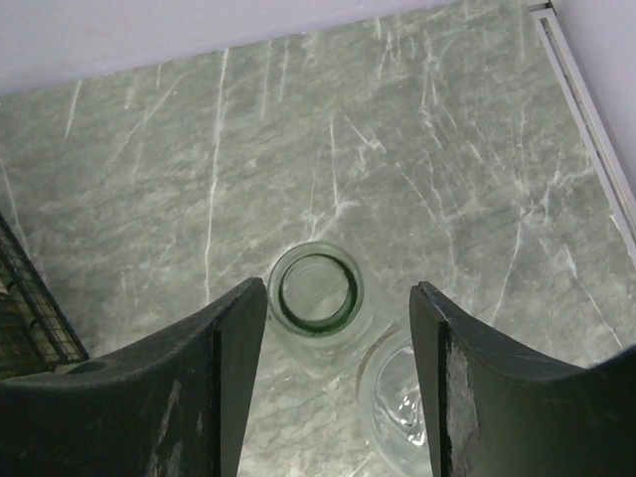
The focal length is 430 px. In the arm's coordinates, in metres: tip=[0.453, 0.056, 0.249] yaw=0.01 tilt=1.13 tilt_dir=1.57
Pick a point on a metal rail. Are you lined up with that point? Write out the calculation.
Metal rail: at (612, 169)
Where the gripper would land if it went straight down: (337, 290)
Offset right in the picture ≈ 0.267 m
Offset up in the picture ≈ 0.157 m
Picture right, in the arm's axes = (cos(yaw), sin(yaw)) = (cos(0.01), sin(0.01)) = (1.000, 0.010)
Picture up, in the arm's axes = (-sin(yaw), cos(yaw)) = (-0.010, 1.000)
Move = offset right * picture right + offset up * picture up = 0.267 * (1.000, 0.010) + 0.157 * (-0.010, 1.000) = (0.265, 0.160) m
Target = tip + move = (0.453, 0.056) + (0.265, 0.160) = (0.718, 0.216) m
Distance to move = sqrt(0.265^2 + 0.160^2) = 0.310 m
Lined up (within 0.02 m)? 0.310 >= 0.02, so no
